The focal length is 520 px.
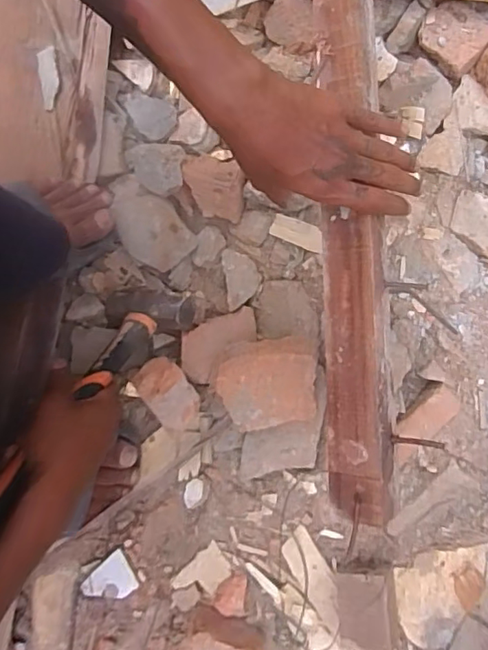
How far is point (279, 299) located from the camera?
25.07 inches

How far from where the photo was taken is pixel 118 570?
688 millimetres

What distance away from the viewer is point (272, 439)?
2.086 feet

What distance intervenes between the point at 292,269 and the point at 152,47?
35.4cm

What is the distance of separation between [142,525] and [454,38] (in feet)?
2.20

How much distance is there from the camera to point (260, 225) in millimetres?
636

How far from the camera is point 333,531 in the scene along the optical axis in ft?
2.15

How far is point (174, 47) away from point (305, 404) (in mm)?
394

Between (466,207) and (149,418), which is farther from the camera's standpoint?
(149,418)

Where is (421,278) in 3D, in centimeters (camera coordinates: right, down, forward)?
(20.6, -5.4, 59.0)

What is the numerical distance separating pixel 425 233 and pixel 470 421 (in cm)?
21.6

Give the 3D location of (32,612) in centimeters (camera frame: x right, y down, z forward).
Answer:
(-20.7, 27.8, 66.9)

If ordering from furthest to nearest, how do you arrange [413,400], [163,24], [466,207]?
1. [413,400]
2. [466,207]
3. [163,24]

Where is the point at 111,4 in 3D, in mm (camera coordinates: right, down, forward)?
(-84, -198, 304)

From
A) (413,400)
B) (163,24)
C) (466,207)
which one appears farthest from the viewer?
(413,400)

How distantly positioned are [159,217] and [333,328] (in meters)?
0.29

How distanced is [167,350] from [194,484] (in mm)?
151

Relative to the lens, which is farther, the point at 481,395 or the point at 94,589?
the point at 94,589

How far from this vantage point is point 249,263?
0.64 metres

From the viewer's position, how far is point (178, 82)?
336 mm

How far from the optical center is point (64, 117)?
621 millimetres

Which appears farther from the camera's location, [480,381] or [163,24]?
[480,381]

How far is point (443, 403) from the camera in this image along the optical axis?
0.59 m
